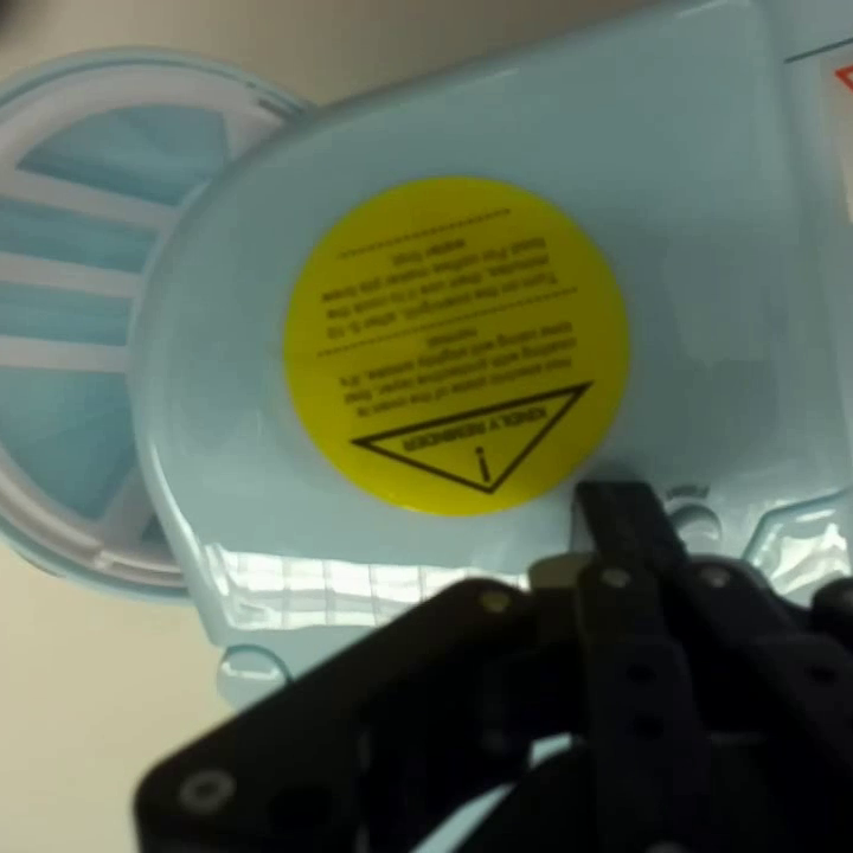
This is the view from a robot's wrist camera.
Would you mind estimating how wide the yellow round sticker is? 6.4 cm, roughly.
